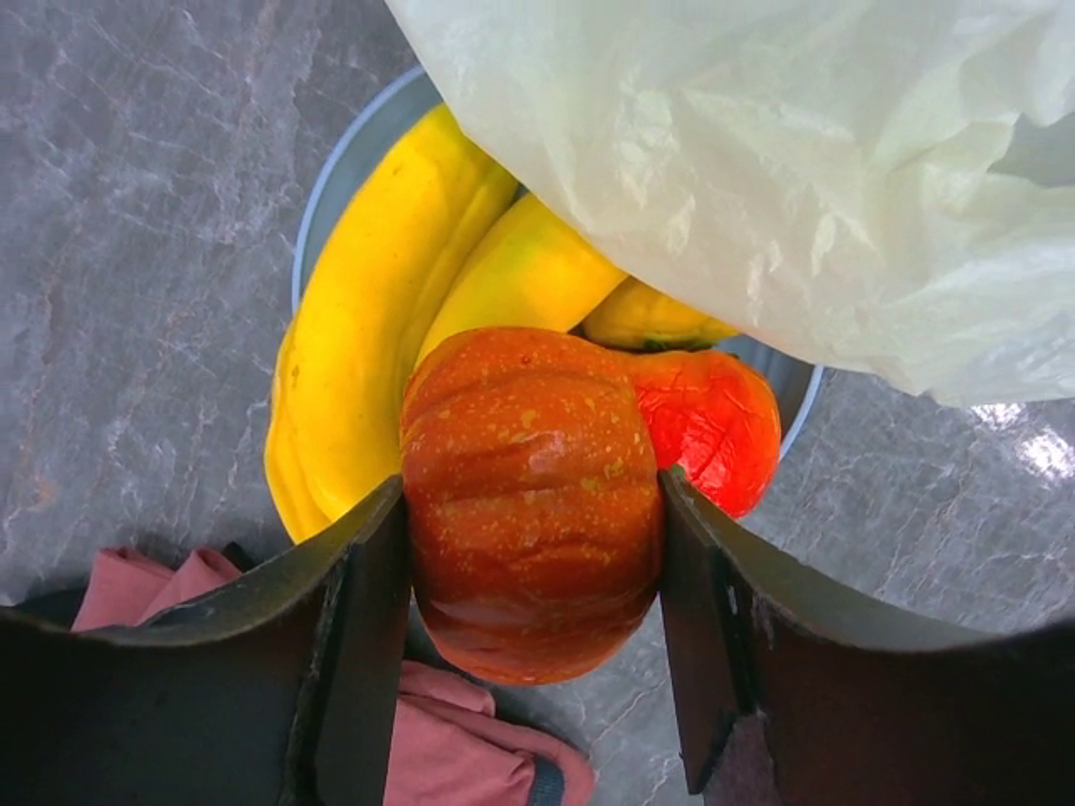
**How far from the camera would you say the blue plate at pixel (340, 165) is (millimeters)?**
242 millimeters.

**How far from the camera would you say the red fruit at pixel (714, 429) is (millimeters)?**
189 millimeters.

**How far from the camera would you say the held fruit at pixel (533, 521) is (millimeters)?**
120 millimeters.

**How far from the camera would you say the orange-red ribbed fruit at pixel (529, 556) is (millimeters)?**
118 millimeters.

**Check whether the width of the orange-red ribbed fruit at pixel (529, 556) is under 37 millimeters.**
No.

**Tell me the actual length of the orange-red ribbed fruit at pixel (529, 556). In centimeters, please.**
7.2 centimeters.

